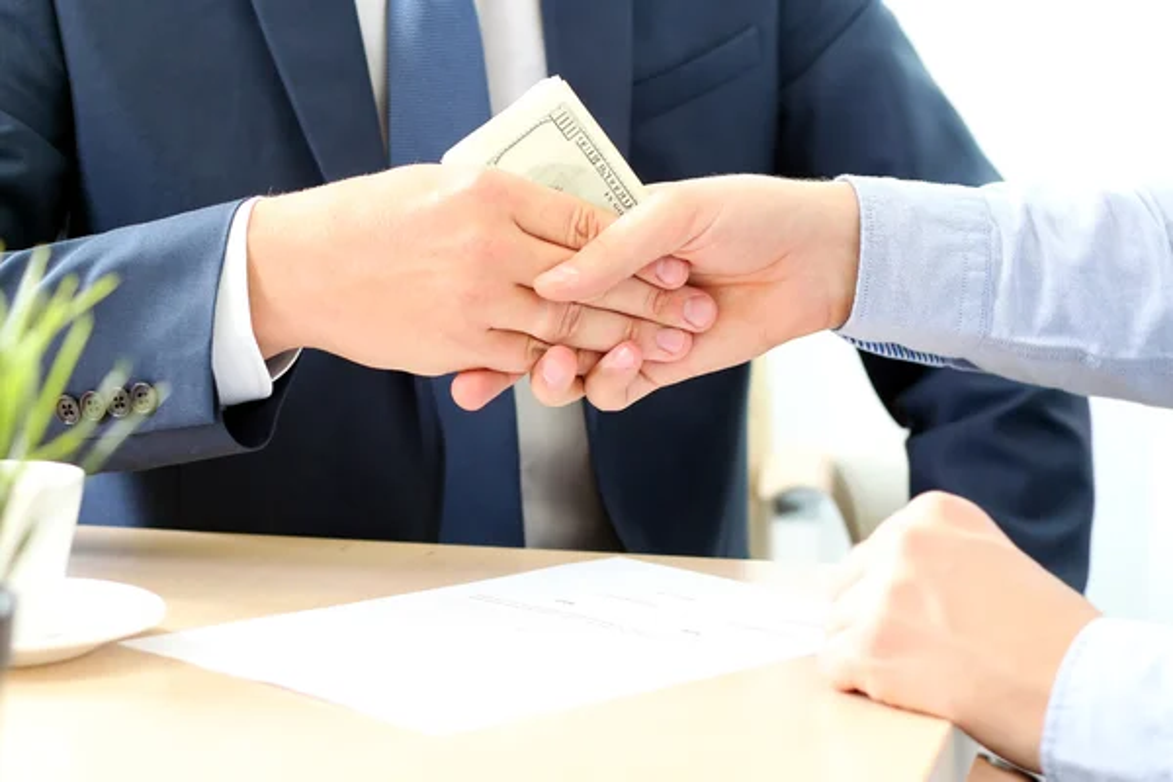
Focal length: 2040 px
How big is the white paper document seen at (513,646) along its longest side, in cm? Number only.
25.8
